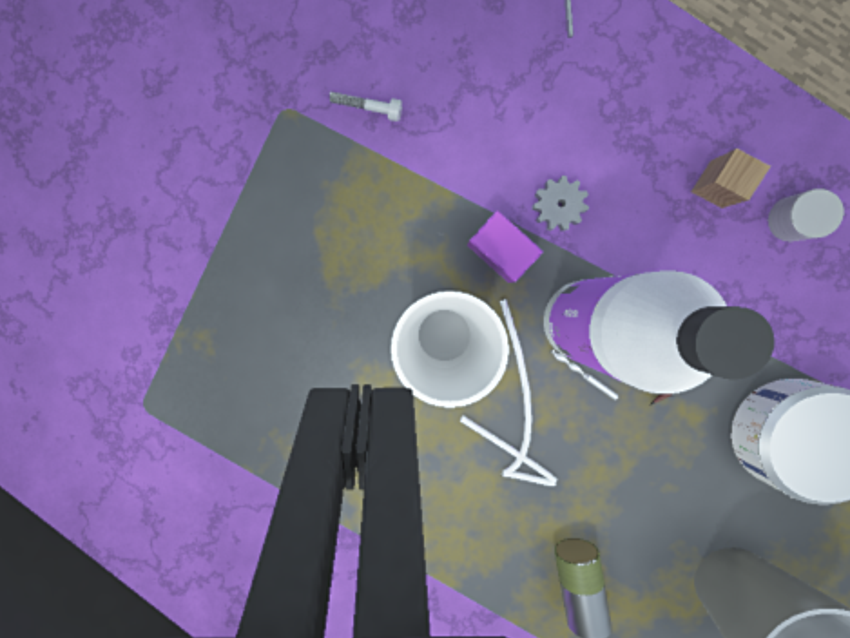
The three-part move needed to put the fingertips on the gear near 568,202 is 14.4 centimeters to the right, 1.4 centimeters up and 22.1 centimeters forward.
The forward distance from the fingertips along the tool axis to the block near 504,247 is 19.3 centimeters.
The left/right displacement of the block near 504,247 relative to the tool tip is 9.2 centimeters to the right.
